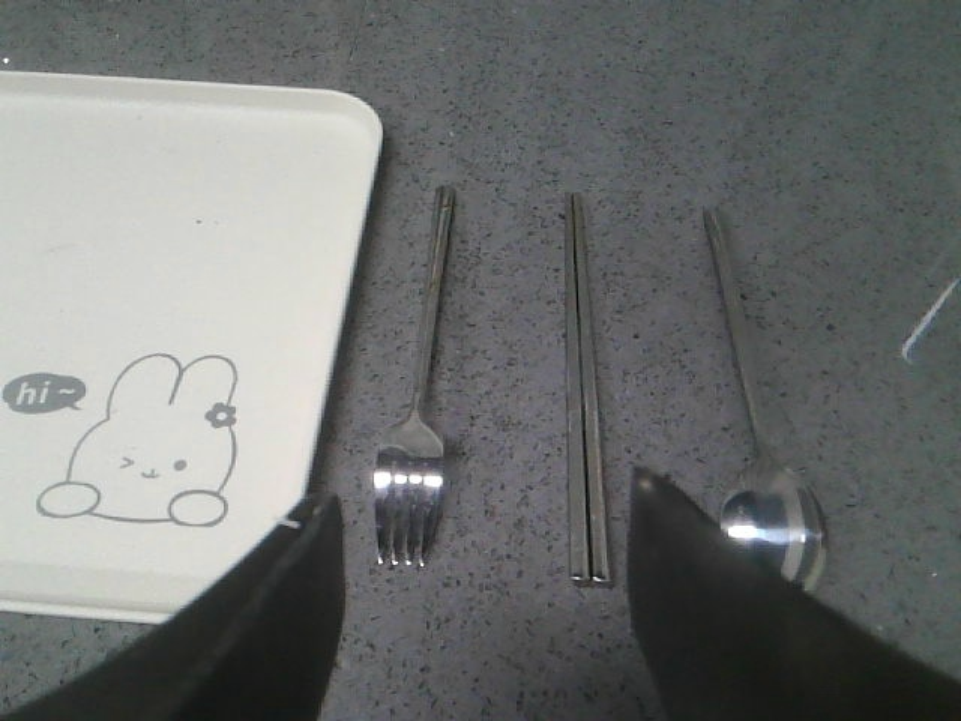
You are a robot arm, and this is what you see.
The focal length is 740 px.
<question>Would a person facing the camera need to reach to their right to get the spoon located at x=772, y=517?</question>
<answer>no</answer>
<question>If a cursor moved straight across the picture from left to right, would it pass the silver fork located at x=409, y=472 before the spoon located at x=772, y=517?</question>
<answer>yes</answer>
